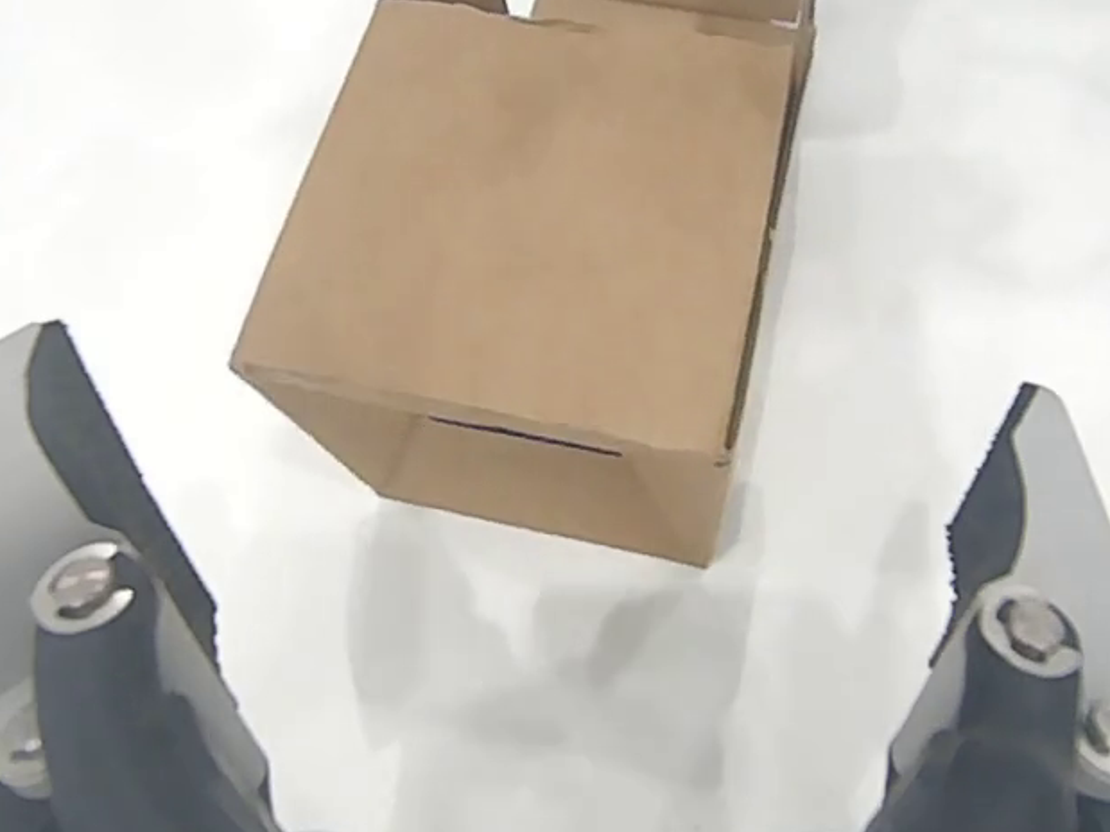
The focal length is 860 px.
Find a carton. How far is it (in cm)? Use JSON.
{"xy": [537, 232], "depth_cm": 13.6}
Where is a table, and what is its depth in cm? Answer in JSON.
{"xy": [1094, 110], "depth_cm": 23.3}
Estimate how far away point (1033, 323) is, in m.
0.208
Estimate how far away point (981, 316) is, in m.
0.210
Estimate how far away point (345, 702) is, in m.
0.185
